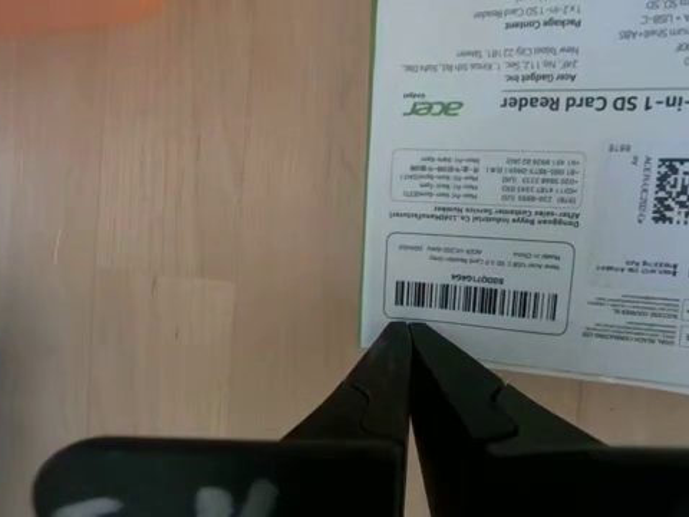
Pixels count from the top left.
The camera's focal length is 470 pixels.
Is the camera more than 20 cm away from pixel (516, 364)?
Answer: No.
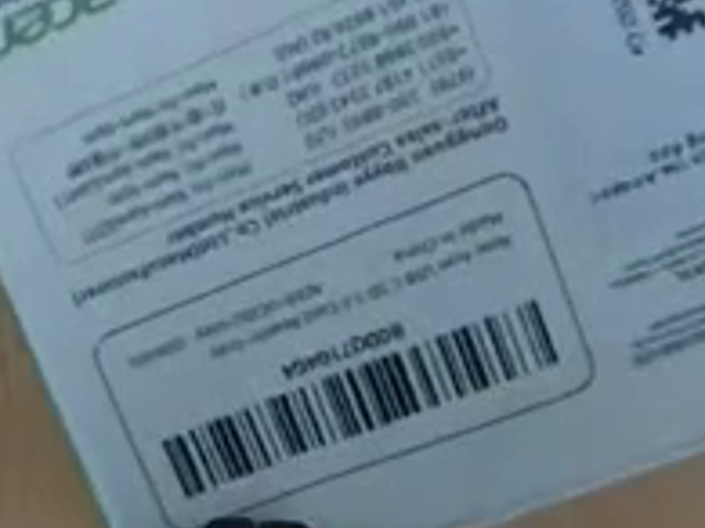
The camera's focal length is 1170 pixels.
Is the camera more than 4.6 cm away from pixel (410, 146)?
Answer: Yes.
